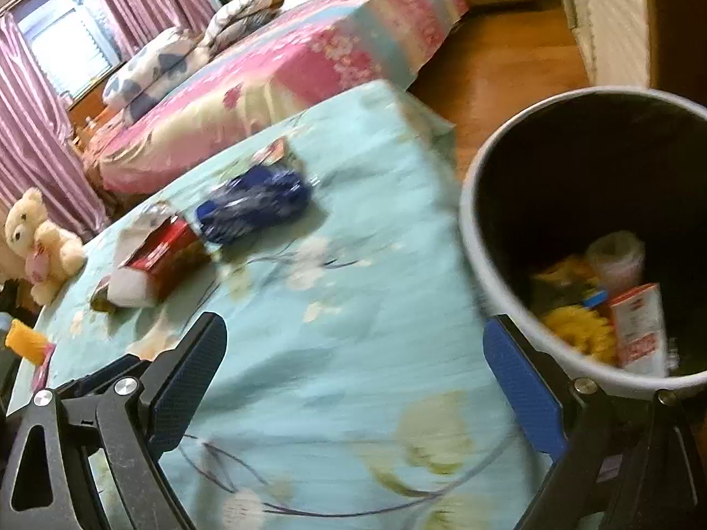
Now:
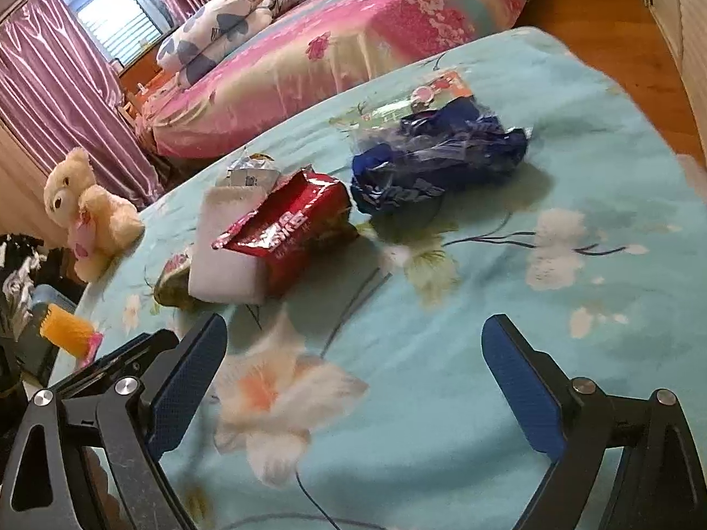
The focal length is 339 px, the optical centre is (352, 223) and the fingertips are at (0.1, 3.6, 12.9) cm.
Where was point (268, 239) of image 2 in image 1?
[148, 262]
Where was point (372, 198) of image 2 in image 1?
[207, 234]
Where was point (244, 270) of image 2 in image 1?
[140, 283]
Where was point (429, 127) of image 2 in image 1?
[242, 185]
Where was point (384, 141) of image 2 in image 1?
[213, 199]
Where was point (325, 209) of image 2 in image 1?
[181, 242]
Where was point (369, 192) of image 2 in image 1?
[206, 231]
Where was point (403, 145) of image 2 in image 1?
[224, 199]
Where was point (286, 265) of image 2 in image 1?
[163, 279]
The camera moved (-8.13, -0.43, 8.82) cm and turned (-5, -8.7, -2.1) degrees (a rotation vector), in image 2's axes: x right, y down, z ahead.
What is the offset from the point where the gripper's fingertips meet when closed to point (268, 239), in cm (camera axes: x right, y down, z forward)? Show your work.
In image 1: (148, 262)
Lens distortion: too large to triangulate
Depth by eye ≈ 16.2 cm
Right of the camera = (x - centre x) * depth / focal length = (268 - 352) * 16.2 / 339 = -4.0 cm
Down from the camera = (y - centre y) * depth / focal length = (239 - 223) * 16.2 / 339 = 0.8 cm
Offset = (right, down, depth) - fingertips = (-4.0, 0.8, 16.2) - (0.1, 3.6, 12.9) = (-4.1, -2.8, 3.3) cm
Is that point where the fingertips would close? no
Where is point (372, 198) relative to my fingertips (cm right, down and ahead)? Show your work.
In image 1: (207, 234)
Lens distortion: too large to triangulate
Depth by eye ≈ 16.9 cm
Right of the camera = (x - centre x) * depth / focal length = (372 - 352) * 16.9 / 339 = 1.0 cm
Down from the camera = (y - centre y) * depth / focal length = (198 - 223) * 16.9 / 339 = -1.2 cm
Offset = (right, down, depth) - fingertips = (1.0, -1.2, 16.9) - (0.1, 3.6, 12.9) = (0.9, -4.8, 4.0) cm
Is that point where the fingertips would close? no
